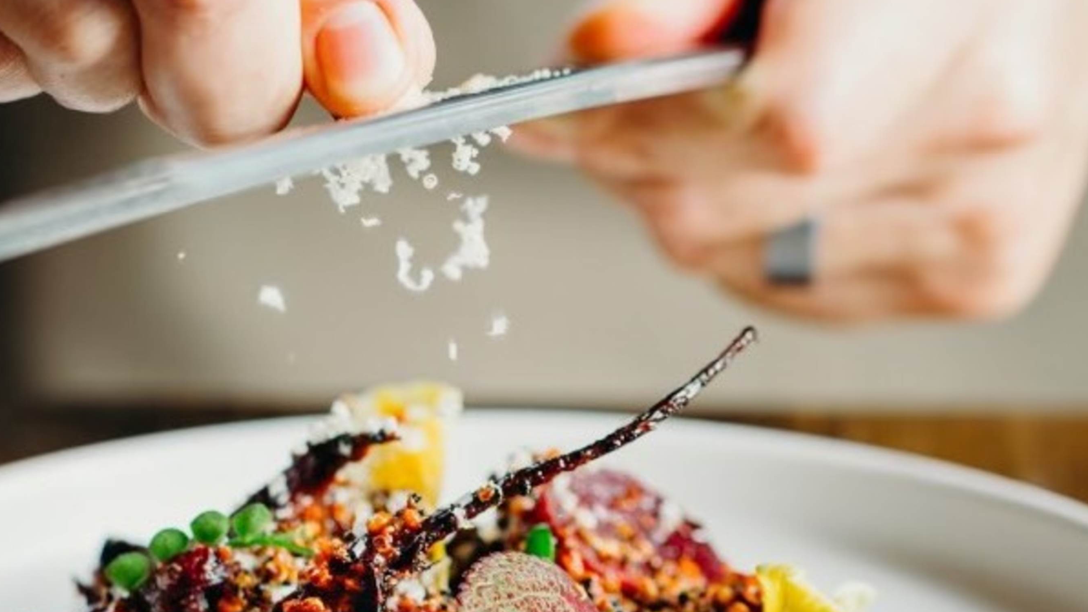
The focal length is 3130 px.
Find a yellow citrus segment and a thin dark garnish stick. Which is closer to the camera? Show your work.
Yellow citrus segment: pixel (414, 435), depth ≈ 57.7 cm
Thin dark garnish stick: pixel (564, 463), depth ≈ 51.9 cm
Comparison: 51.9 < 57.7
Closer to the camera: thin dark garnish stick
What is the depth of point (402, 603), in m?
0.52
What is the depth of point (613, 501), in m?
0.59
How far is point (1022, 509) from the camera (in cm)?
64.9
